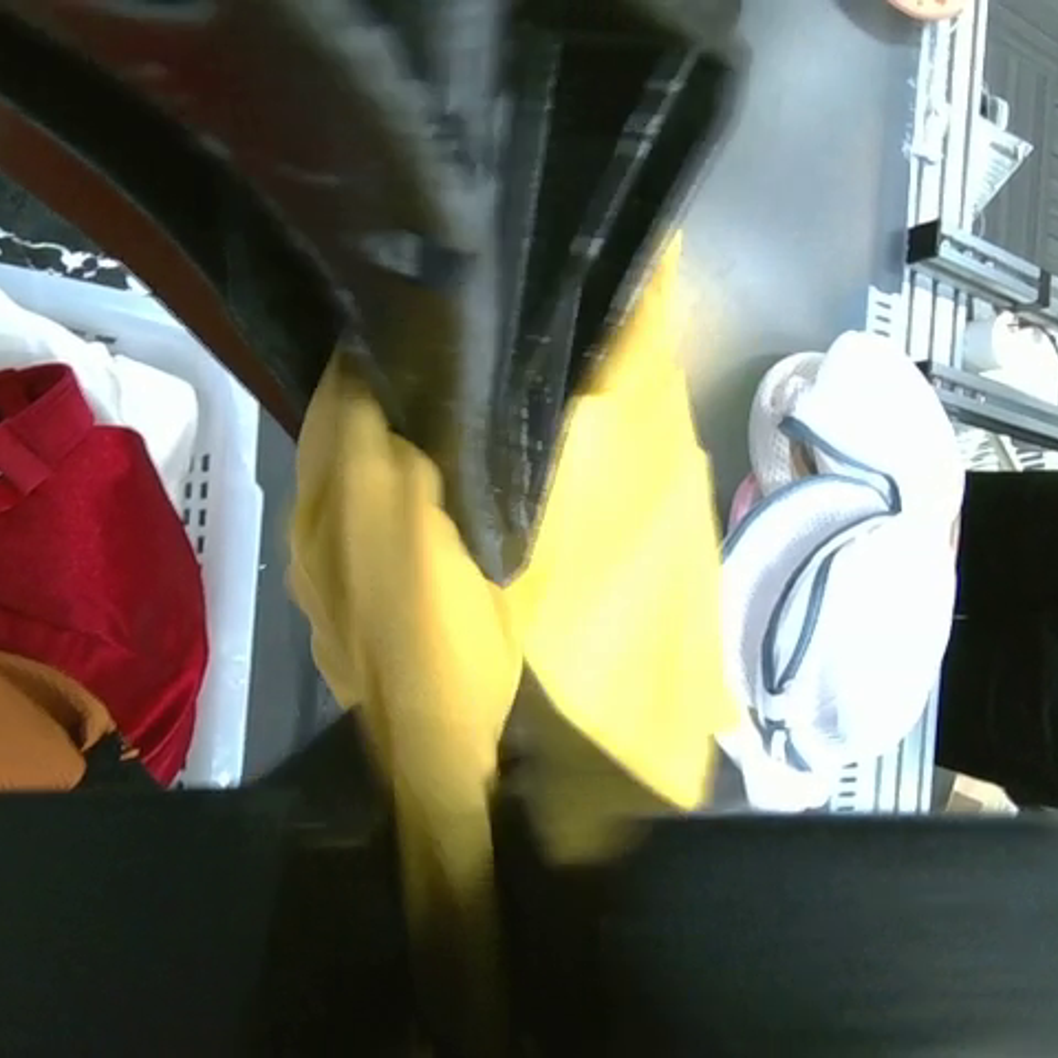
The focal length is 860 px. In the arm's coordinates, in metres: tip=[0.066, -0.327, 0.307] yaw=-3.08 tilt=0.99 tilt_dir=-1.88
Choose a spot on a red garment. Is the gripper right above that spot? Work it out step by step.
Red garment: pixel (36, 552)
Where the gripper would land: (214, 599)
Error right in the image ≈ -0.061 m
Error up in the image ≈ 0.017 m
Image right, in the arm's axes = (cos(yaw), sin(yaw)) = (cos(-3.08), sin(-3.08)) = (-0.998, -0.062)
Image up, in the arm's axes = (-sin(yaw), cos(yaw)) = (0.062, -0.998)
Move = error right * image right + error up * image up = -0.061 * (-0.998, -0.062) + 0.017 * (0.062, -0.998) = (0.062, -0.013) m
Goal = tip + move = (0.066, -0.327) + (0.062, -0.013) = (0.128, -0.340) m
Length of the move = sqrt(0.062^2 + (-0.013)^2) = 0.063 m
Lined up (within 0.02 m)? 0.063 >= 0.02, so no
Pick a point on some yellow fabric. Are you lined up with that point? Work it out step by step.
Yellow fabric: pixel (433, 640)
Where the gripper would land: (214, 599)
Error right in the image ≈ -0.034 m, ignoring height (the point only appears right of the landing spot because of the viewpoint)
Error up in the image ≈ 0.007 m, ignoring height (the point only appears below the landing spot because of the viewpoint)
Image right, in the arm's axes = (cos(yaw), sin(yaw)) = (cos(-3.08), sin(-3.08)) = (-0.998, -0.062)
Image up, in the arm's axes = (-sin(yaw), cos(yaw)) = (0.062, -0.998)
Move = error right * image right + error up * image up = -0.034 * (-0.998, -0.062) + 0.007 * (0.062, -0.998) = (0.034, -0.005) m
Goal = tip + move = (0.066, -0.327) + (0.034, -0.005) = (0.100, -0.332) m
Length of the move = sqrt(0.034^2 + (-0.005)^2) = 0.034 m
Lined up (within 0.02 m)? 0.034 >= 0.02, so no
